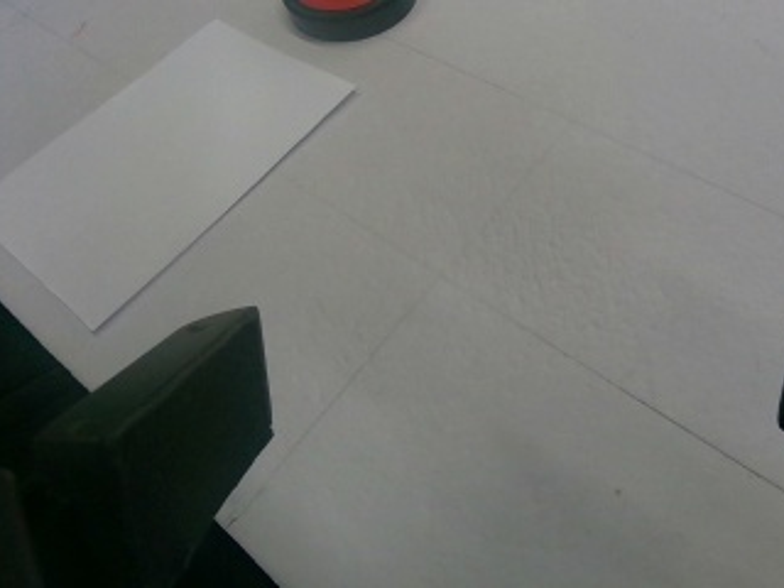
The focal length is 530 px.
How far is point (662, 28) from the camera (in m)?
0.251
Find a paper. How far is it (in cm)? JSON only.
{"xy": [109, 202], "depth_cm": 22.9}
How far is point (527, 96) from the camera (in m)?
0.237
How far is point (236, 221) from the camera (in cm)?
21.8
